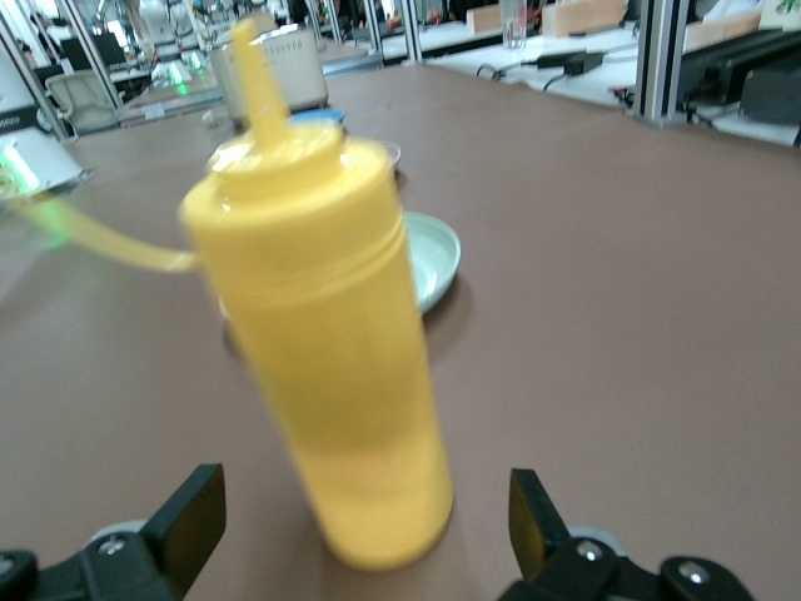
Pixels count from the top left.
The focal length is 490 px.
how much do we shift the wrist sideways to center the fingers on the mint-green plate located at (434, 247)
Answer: Right by 4.1 centimetres.
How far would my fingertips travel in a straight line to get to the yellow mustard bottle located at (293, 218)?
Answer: Approx. 9.3 centimetres.
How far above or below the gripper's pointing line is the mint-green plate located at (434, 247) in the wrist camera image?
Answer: Up by 7.7 centimetres.
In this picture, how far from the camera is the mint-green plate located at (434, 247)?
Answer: Approx. 42.4 centimetres.
